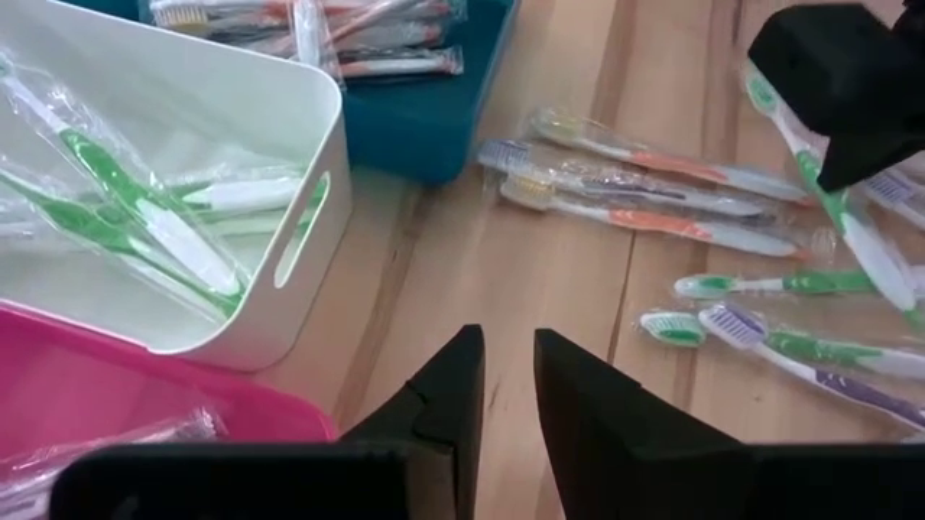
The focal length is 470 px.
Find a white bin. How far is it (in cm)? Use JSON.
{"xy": [149, 74], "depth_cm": 23.5}
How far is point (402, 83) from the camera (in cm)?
31.2
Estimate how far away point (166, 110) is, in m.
0.252
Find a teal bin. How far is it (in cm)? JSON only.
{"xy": [412, 120], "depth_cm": 23.3}
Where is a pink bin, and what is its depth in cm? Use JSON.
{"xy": [88, 389], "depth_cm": 22.5}
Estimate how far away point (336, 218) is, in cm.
24.7
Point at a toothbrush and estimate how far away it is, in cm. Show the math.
Position in the image: (570, 130)
Endpoints: (530, 119), (810, 203)
Size in the image = sqrt((810 - 530)^2 + (203 - 119)^2) = 292 px
Actual size: about 18.3 cm
Distance = focal length * actual size / size in the image = 470 * 18.3 / 292 = 29.5 cm
